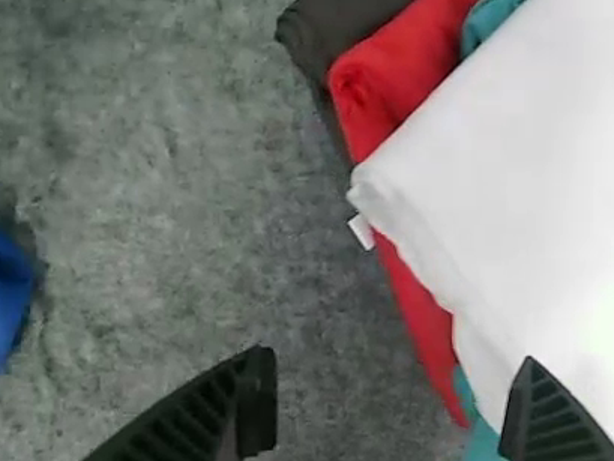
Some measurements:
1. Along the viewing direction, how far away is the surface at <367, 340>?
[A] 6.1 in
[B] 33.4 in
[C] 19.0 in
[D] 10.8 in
D
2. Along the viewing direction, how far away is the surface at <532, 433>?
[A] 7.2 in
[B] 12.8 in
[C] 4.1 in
C
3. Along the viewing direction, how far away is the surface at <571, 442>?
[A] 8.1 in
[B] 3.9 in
B
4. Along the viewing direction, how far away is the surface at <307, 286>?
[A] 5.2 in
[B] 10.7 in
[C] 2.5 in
B
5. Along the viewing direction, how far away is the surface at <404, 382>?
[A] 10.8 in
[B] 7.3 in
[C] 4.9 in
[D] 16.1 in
A
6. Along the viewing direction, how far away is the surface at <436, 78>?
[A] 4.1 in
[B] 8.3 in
B
